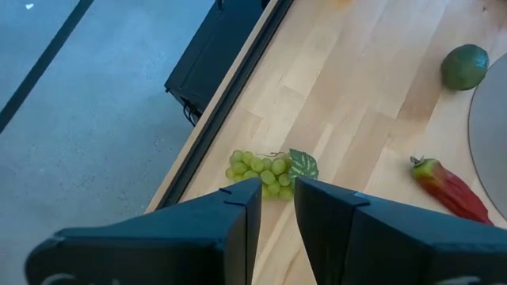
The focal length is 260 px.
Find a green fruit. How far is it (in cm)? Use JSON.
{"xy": [465, 63], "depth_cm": 38.1}
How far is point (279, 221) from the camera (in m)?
0.385
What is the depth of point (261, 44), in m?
0.434
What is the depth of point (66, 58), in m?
1.397
